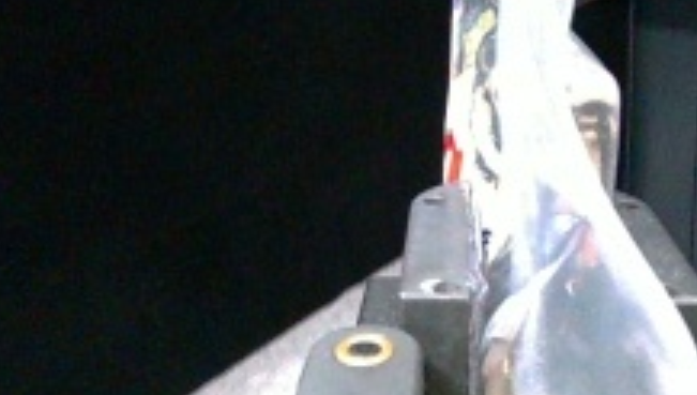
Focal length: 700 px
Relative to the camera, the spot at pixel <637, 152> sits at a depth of 130.9cm.
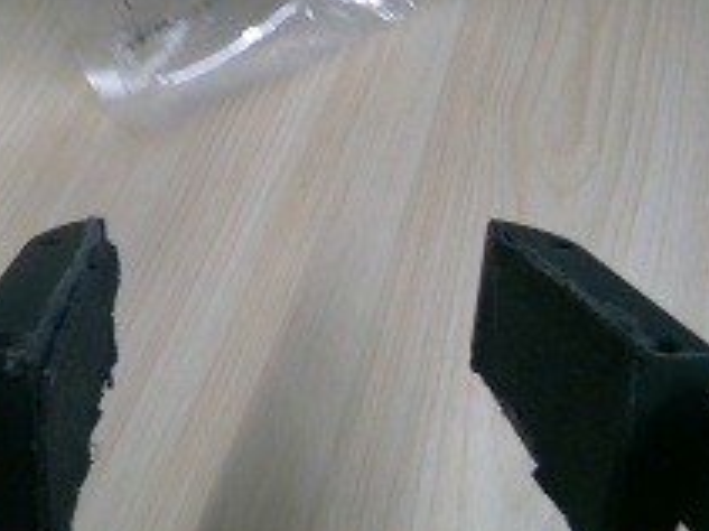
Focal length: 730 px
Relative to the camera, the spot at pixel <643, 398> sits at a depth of 7.7cm.
